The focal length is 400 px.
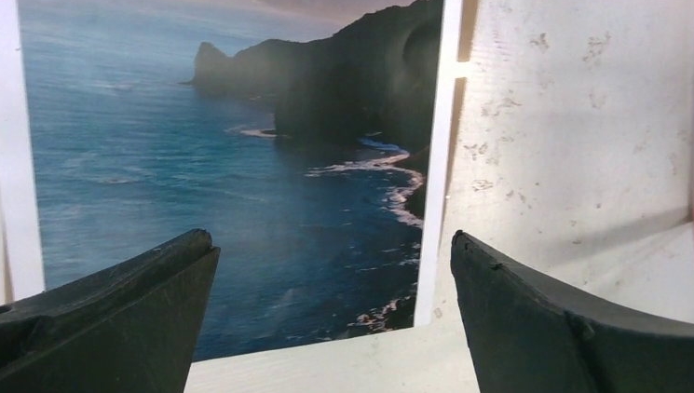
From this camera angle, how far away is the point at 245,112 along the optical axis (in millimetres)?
265

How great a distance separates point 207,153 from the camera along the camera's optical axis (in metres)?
0.26

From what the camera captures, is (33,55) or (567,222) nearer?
(33,55)

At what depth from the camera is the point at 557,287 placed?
0.300 ft

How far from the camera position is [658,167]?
1.454 feet

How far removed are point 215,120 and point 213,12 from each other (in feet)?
0.22

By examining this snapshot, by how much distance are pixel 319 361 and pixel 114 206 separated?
0.20 meters

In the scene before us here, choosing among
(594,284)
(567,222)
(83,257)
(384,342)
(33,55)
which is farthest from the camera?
(594,284)

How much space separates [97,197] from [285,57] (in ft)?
0.48

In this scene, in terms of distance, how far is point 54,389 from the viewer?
0.07 meters

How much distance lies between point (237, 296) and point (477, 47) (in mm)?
270

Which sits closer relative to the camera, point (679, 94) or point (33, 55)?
point (33, 55)

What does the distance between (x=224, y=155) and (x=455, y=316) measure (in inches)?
10.08

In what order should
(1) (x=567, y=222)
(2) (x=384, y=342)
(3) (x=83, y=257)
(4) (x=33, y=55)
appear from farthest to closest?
1. (1) (x=567, y=222)
2. (2) (x=384, y=342)
3. (3) (x=83, y=257)
4. (4) (x=33, y=55)

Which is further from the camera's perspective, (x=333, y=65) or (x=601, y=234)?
(x=601, y=234)

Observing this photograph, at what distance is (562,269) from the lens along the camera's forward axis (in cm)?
41.9

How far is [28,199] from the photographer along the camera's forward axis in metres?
0.23

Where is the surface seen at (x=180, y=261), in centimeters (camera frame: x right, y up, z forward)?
(-4.9, -1.9, 11.8)

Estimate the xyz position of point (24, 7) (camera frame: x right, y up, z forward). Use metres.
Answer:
(-0.174, 0.102, 0.212)

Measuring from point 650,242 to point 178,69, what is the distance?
0.52 metres

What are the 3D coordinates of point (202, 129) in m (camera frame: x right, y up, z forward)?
(-0.093, 0.043, 0.257)

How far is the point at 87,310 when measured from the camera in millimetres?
77

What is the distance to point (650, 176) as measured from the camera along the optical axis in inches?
17.40
